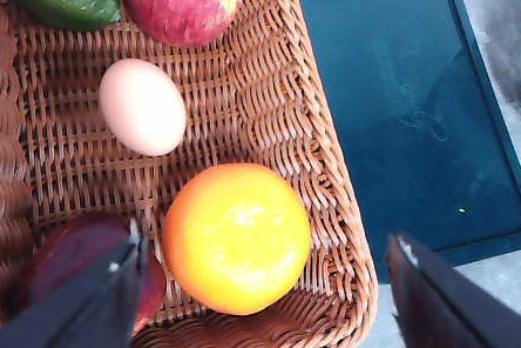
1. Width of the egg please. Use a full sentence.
A grasp on the egg requires a jaw opening of about 5.6 cm.
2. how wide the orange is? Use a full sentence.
The real width of the orange is roughly 7.4 cm.
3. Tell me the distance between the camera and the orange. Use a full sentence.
The orange sits 26.1 cm from the camera.
